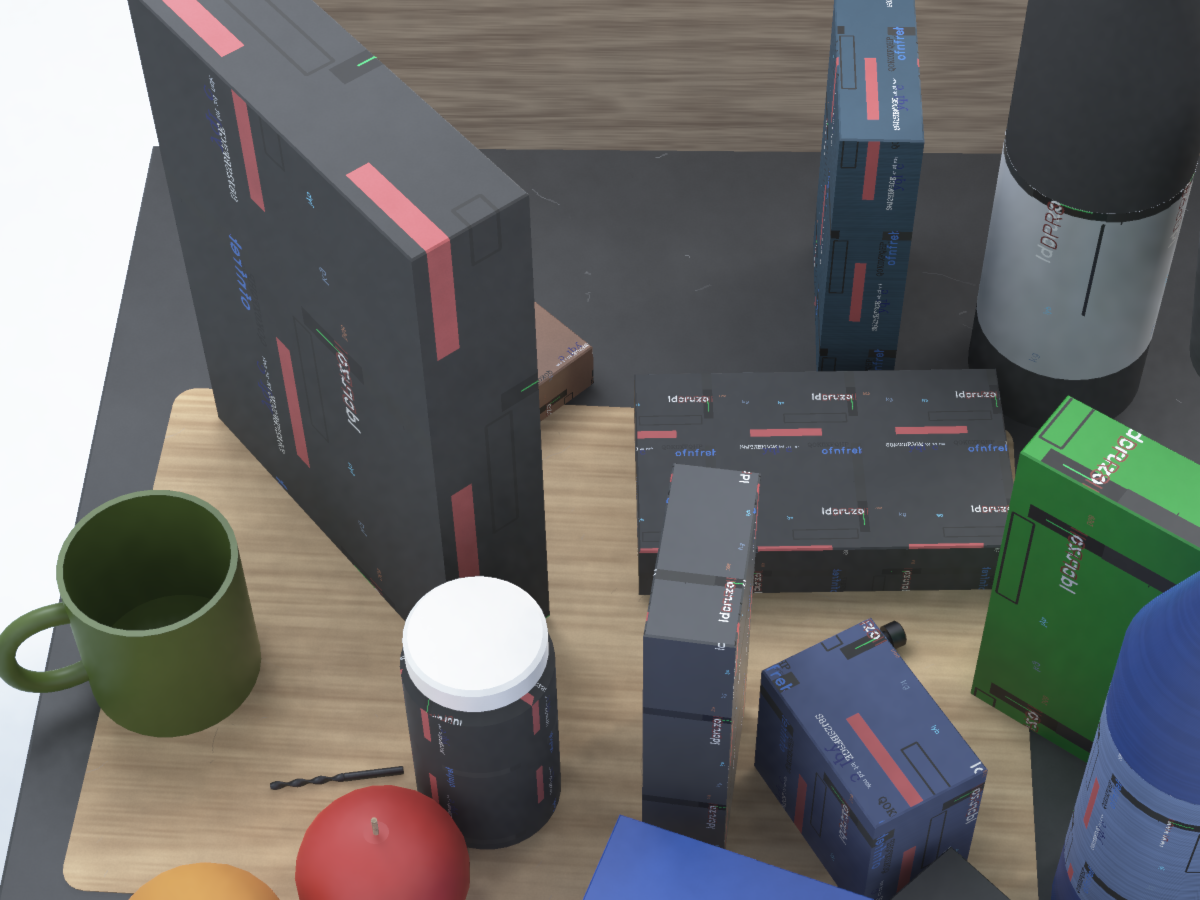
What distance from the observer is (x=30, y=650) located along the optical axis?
6.157 ft

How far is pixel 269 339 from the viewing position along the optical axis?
104.6cm

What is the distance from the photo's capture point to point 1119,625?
0.965m

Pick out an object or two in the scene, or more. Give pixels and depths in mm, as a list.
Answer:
- box (865,762): 958 mm

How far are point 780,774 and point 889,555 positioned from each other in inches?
4.98

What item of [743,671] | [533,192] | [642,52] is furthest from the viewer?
[642,52]

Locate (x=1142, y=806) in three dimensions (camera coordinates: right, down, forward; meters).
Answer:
(0.205, 0.135, 0.883)

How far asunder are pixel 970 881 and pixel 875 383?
277 mm

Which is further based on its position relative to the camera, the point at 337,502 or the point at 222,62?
the point at 337,502

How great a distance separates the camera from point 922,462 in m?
1.112

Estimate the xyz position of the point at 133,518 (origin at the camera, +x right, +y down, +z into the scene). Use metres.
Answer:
(-0.211, 0.031, 1.056)

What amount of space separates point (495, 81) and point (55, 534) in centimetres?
67.5

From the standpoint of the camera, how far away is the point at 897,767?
0.957m

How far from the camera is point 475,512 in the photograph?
39.37 inches

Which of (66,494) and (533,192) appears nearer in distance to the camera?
(533,192)

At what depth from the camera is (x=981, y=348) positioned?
3.826 feet

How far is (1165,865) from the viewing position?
90.2cm

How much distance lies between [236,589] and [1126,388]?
1.483 feet
